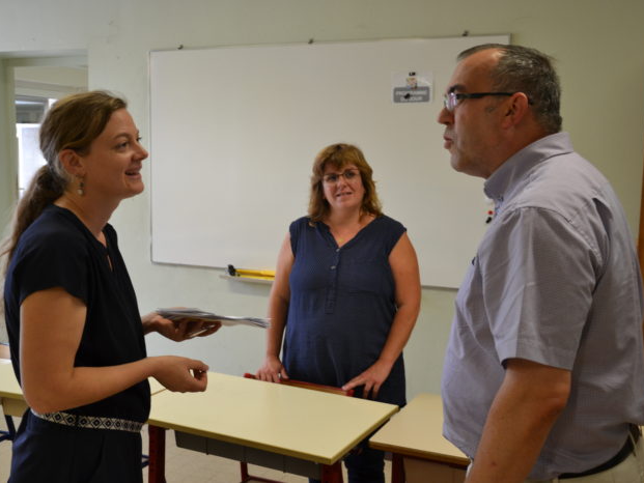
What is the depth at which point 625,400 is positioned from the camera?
43.9 inches

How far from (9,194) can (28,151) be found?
36 cm

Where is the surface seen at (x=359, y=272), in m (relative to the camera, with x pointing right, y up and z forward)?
(0.15, -0.12, 2.53)

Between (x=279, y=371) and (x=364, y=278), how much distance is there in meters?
0.54

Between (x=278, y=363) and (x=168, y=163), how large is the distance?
1.98 metres

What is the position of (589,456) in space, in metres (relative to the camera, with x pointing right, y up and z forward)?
(0.47, -0.38, 1.14)

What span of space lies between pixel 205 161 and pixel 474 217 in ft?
5.62

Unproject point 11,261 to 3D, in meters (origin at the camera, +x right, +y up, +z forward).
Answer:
(-0.65, -0.04, 1.34)

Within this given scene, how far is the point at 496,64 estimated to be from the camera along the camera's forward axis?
1.19 m

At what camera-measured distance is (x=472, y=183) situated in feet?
11.3

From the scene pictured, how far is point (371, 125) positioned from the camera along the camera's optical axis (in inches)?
143

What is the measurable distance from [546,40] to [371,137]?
3.32 ft

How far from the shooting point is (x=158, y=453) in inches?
94.6

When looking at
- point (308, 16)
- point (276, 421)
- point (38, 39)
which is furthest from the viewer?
point (38, 39)

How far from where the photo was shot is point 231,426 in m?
2.09

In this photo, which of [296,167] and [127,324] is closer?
[127,324]

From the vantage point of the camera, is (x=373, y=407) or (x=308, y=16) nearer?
(x=373, y=407)

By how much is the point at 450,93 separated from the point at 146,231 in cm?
339

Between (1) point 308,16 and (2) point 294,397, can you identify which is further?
(1) point 308,16

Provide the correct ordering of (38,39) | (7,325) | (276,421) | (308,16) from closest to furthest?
1. (7,325)
2. (276,421)
3. (308,16)
4. (38,39)

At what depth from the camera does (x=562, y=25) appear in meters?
3.24

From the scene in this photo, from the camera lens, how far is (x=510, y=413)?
1056mm

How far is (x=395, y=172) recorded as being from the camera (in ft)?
11.8
